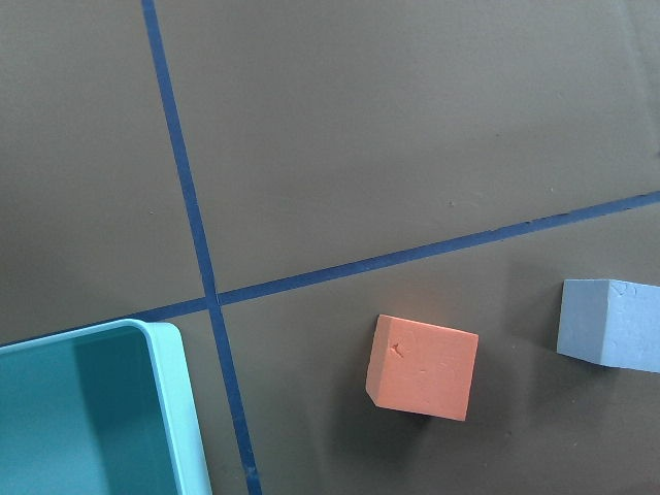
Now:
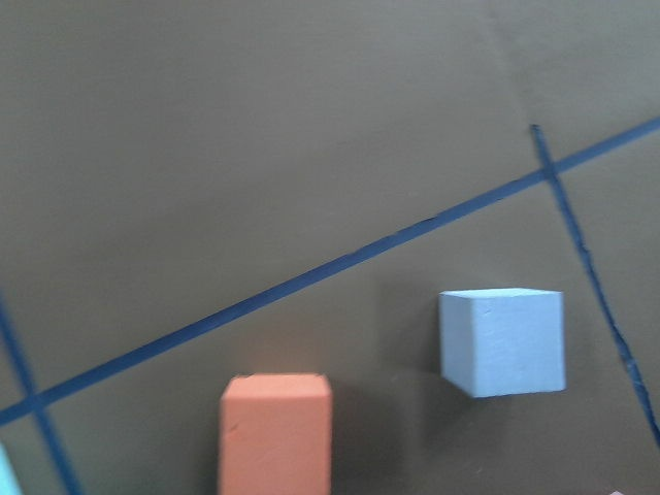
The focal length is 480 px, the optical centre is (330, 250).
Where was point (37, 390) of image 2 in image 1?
[214, 291]
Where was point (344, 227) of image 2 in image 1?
[491, 207]
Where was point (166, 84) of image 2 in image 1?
[365, 62]
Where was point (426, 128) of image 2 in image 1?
[573, 137]
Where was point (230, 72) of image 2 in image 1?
[418, 62]
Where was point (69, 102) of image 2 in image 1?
[285, 62]
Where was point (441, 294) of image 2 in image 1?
[567, 280]
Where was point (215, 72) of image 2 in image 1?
[405, 59]
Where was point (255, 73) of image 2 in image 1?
[438, 66]
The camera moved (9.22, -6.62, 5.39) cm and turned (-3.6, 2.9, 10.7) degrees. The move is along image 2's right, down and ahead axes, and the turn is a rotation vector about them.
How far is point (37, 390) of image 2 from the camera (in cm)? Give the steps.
In image 1: (214, 291)
Lens distortion: small
Without the rotation = (214, 291) rotated by (3.6, -2.9, -10.7) degrees = (196, 284)
Disparity in x = 196 − 37 = 159 px
Pixels from centre = 196 − 330 = -134 px
Depth = (focal length × move right − pixels from centre × move ahead) ÷ disparity = (480 × 9.22 − (-134) × 5.39) ÷ 159 = (4425.6 − (-722.26)) ÷ 159 = 5147.86 ÷ 159 = 32.4 cm
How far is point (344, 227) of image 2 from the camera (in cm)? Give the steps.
In image 1: (491, 207)
Lens distortion: small
Without the rotation = (491, 207) rotated by (3.6, -2.9, -10.7) degrees = (452, 151)
Disparity in x = 452 − 344 = 108 px
Pixels from centre = 452 − 330 = 122 px
Depth = (focal length × move right − pixels from centre × move ahead) ÷ disparity = (480 × 9.22 − 122 × 5.39) ÷ 108 = (4425.6 − 657.58) ÷ 108 = 3768.02 ÷ 108 = 34.9 cm
